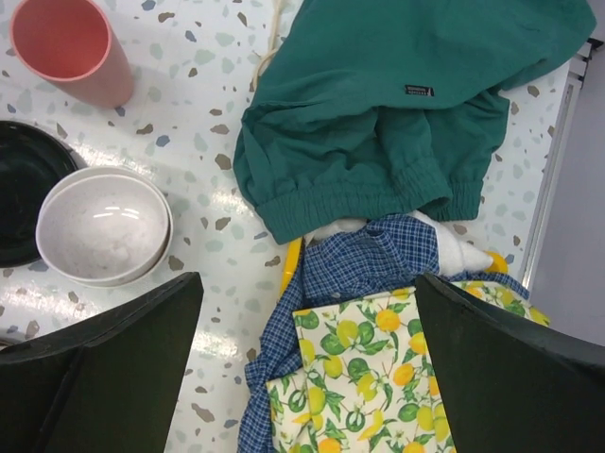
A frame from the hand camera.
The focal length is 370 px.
If you stood in front of the camera facing into its lens, which hand would be on the side of the black plate at (36, 160): right or left? right
Which half of the photo could you skip when looking for the salmon-pink cup at (63, 40), right or left? right
